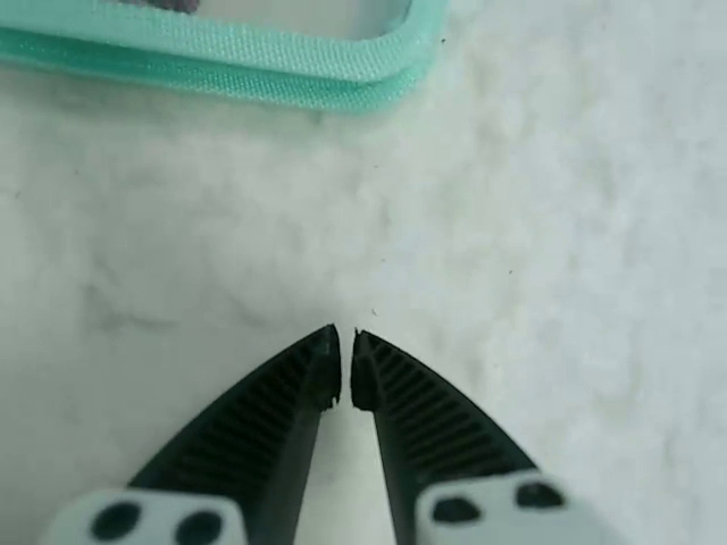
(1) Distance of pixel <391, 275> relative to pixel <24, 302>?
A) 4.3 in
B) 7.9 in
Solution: A) 4.3 in
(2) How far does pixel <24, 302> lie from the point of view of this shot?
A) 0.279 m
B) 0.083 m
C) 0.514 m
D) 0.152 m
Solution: D) 0.152 m
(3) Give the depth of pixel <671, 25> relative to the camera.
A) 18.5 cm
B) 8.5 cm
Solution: A) 18.5 cm
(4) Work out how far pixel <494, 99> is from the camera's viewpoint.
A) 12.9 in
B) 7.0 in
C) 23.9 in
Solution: B) 7.0 in
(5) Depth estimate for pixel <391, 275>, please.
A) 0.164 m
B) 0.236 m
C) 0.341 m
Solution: A) 0.164 m
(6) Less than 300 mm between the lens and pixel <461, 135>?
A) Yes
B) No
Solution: A) Yes
